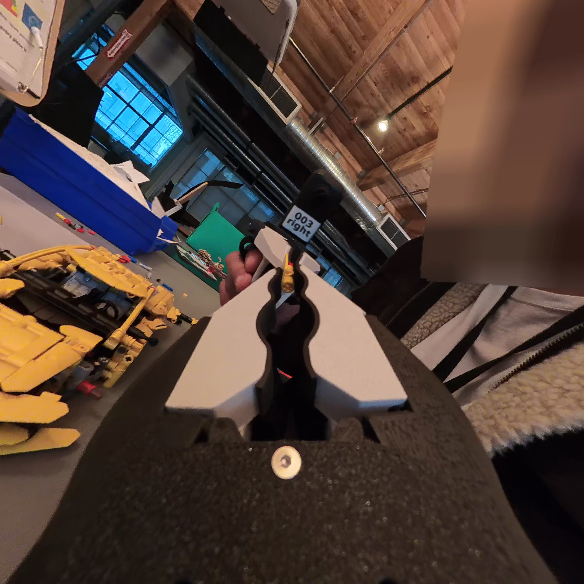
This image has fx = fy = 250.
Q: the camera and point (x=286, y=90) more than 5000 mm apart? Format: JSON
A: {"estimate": false}
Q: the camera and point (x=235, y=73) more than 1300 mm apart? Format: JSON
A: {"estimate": true}
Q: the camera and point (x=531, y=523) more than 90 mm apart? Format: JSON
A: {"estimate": true}
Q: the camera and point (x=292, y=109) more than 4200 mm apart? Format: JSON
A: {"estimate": false}
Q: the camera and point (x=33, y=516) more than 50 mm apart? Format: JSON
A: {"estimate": true}
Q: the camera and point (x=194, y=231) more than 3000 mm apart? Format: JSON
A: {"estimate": false}
